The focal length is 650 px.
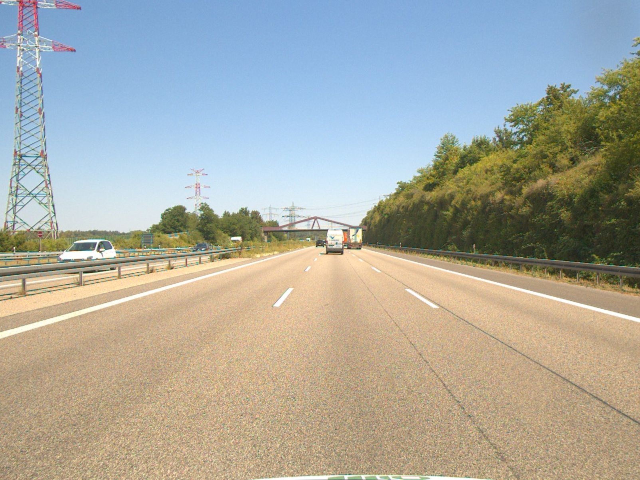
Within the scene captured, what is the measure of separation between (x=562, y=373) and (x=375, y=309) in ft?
24.0

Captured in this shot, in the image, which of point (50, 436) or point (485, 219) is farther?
point (485, 219)

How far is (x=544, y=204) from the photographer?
130 feet

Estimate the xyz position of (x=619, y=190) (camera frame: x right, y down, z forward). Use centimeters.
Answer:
(1342, -214, 2849)

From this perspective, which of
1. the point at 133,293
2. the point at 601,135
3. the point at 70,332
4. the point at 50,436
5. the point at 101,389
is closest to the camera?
the point at 50,436

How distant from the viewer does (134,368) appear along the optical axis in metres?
7.84

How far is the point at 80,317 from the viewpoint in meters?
12.8

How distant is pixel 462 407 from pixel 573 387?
62.6 inches

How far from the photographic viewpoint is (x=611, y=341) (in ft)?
32.8

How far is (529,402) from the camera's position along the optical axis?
6.20m

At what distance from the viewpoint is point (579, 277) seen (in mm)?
26142

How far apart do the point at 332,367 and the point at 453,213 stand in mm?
61974

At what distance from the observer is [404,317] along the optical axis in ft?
43.1

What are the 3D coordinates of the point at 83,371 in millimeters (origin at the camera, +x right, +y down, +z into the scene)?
(-2734, 1455, 7603)

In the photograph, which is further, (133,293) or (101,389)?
(133,293)

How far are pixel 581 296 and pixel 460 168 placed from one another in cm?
6247

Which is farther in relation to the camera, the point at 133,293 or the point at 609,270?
the point at 609,270

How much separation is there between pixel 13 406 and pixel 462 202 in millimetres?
61713

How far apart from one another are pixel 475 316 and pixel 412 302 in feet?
10.6

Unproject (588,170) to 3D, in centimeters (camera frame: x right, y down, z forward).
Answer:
(1531, -377, 3631)

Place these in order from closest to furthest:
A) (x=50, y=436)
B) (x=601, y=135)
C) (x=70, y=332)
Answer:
(x=50, y=436)
(x=70, y=332)
(x=601, y=135)

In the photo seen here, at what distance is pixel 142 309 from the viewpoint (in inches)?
566

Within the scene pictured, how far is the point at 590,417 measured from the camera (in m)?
5.63
